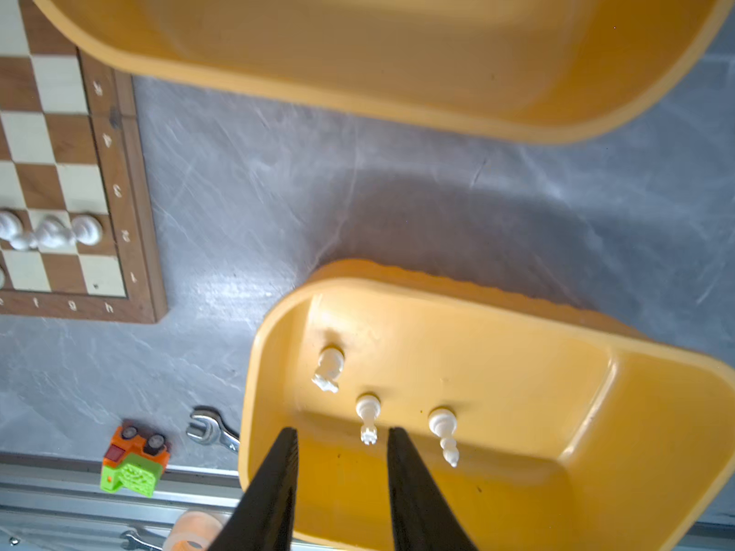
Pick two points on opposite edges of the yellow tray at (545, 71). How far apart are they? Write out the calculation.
Physical span: about 19.4 cm
Edge pixels: (127, 71), (687, 71)
Span in pixels = 687 - 127 = 560 px
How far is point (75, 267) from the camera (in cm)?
19.7
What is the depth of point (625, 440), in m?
0.199
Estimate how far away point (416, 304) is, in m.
0.203
